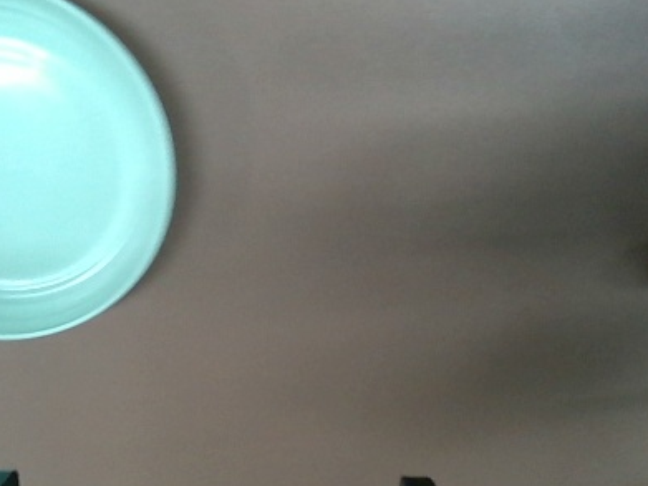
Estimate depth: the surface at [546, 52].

About 15.3 in.

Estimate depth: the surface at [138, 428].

About 16.6 in.

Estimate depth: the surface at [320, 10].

About 14.1 in.

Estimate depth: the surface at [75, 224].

About 14.4 in.

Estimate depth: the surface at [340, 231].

About 15.8 in.

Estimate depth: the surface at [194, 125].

About 14.4 in.

